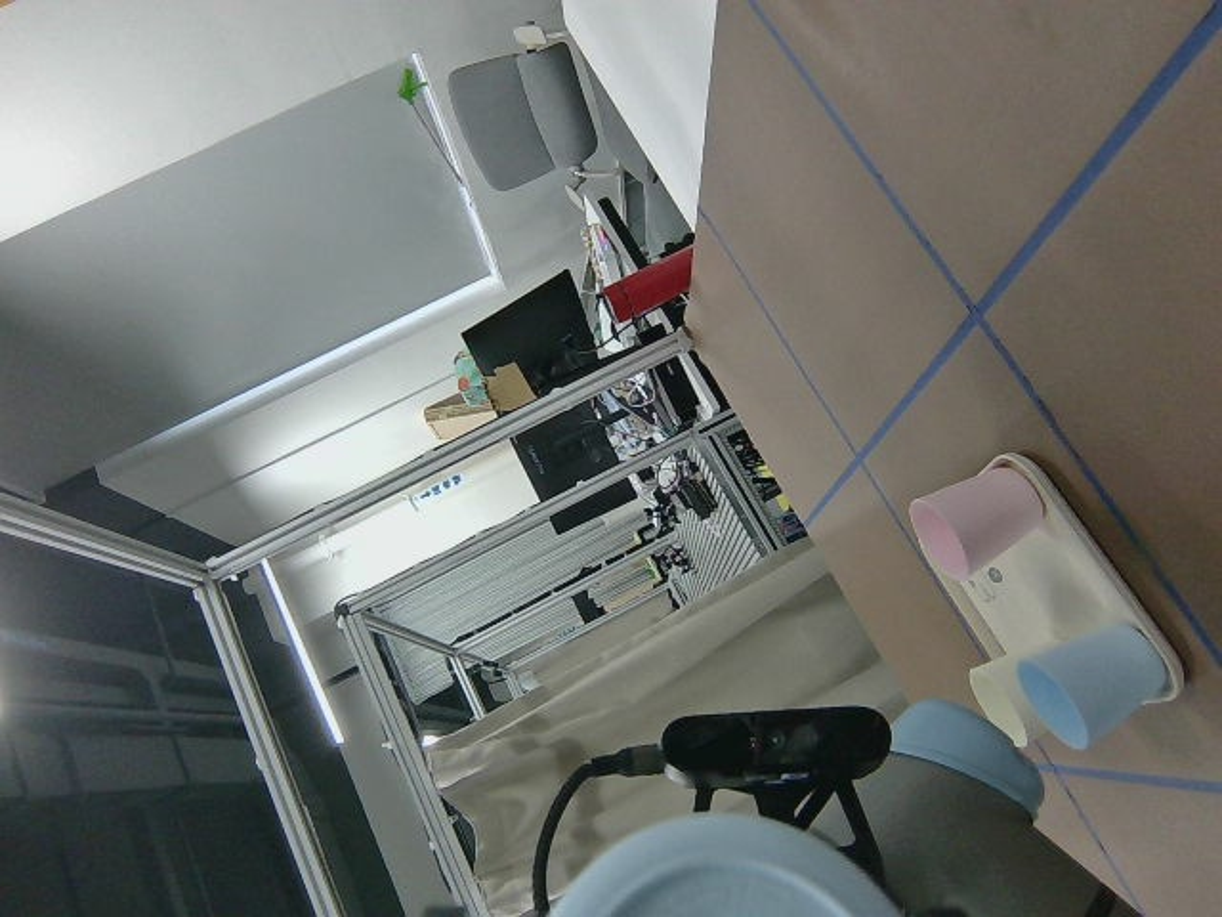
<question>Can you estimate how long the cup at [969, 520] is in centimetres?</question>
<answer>About 10.1 centimeters</answer>
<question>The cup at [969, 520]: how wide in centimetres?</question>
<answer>About 6.5 centimeters</answer>
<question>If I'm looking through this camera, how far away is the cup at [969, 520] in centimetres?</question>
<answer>About 69.8 centimeters</answer>
